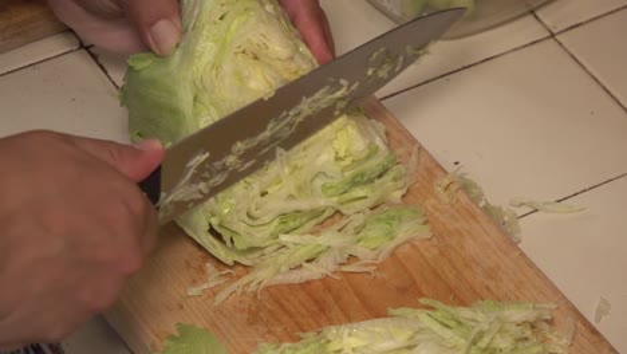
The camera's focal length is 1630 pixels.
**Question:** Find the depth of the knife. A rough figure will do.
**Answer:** The z-distance from the camera to the knife is 92 centimetres.

